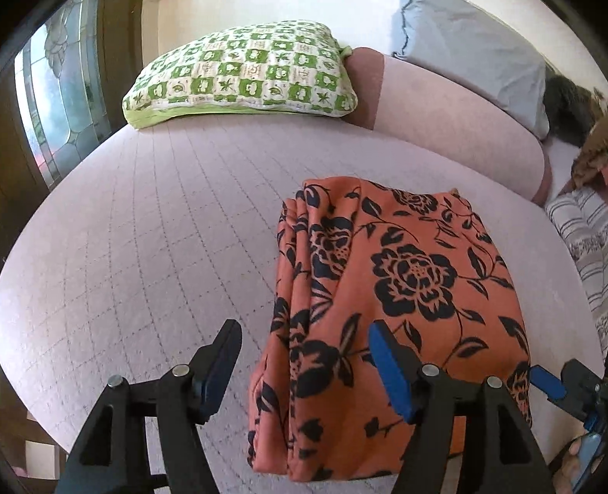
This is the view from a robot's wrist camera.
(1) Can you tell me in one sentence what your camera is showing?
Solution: A folded orange cloth with black flowers lies on a pale quilted bed with pillows at the back, and black gripper fingers reach in from the bottom of the view.
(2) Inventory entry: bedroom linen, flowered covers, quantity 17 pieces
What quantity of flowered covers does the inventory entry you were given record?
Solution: The entry records 17 pieces.
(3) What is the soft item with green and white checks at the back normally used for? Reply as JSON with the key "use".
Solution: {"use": "resting the head on"}
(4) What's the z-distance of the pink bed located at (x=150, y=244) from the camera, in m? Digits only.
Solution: 0.195
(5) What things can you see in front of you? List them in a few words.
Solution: Bed, folded flowered cloth, pillows, gripper fingers
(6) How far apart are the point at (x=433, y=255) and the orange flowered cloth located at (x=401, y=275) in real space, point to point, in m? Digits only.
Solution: 0.047
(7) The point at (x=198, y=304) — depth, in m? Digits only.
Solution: 0.163
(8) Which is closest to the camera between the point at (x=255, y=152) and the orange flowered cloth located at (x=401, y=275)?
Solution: orange flowered cloth located at (x=401, y=275)
